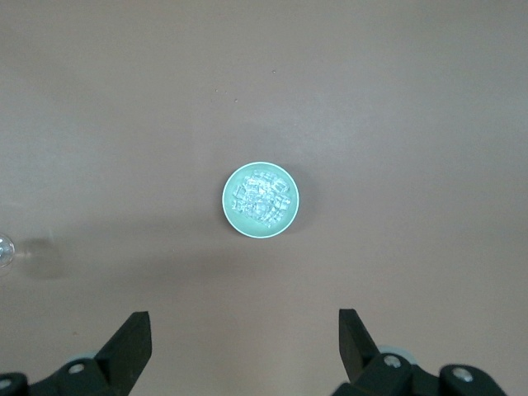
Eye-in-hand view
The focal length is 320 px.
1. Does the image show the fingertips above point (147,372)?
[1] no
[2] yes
[2] yes
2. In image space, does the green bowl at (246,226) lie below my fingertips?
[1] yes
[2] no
[2] no
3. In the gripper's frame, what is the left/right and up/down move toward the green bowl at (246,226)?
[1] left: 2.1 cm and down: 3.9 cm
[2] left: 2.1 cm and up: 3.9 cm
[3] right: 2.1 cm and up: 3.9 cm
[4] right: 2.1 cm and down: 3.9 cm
[1] left: 2.1 cm and down: 3.9 cm
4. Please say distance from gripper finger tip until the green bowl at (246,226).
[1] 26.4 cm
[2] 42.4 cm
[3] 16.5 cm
[2] 42.4 cm
